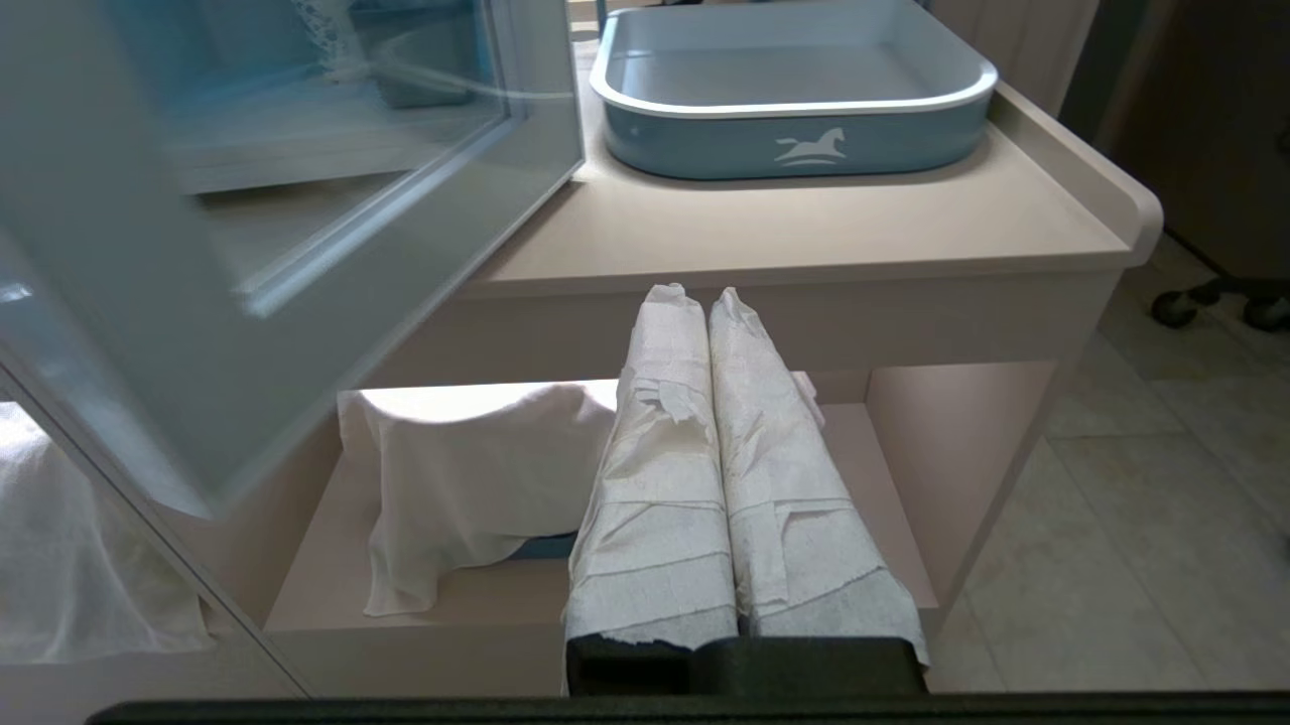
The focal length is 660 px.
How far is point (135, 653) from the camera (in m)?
0.80
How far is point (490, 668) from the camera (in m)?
0.85
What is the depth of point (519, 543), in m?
0.80
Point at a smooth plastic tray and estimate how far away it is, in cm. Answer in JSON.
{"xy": [763, 89], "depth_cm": 68.4}
